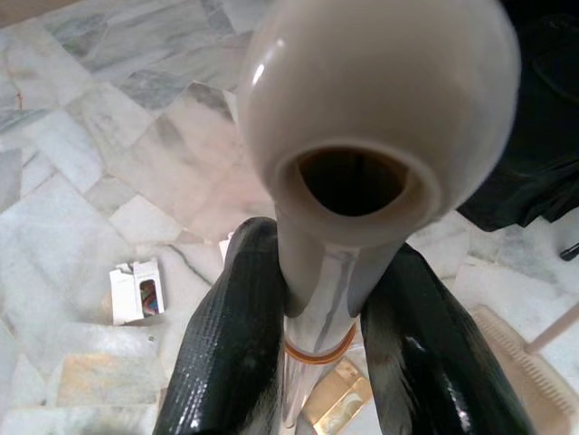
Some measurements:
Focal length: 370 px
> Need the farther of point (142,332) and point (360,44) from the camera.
point (142,332)
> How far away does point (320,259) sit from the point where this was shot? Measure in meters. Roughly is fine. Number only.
0.07
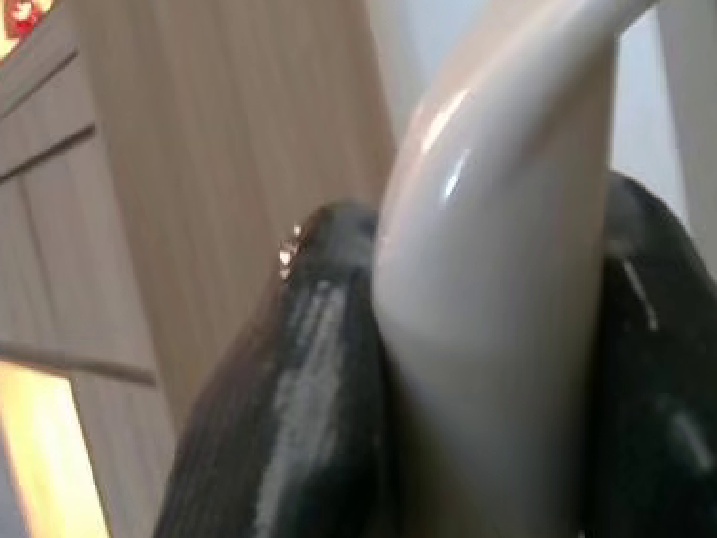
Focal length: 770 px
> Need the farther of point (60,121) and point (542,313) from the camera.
point (60,121)
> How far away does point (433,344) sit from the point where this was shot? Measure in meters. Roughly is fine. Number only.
0.07
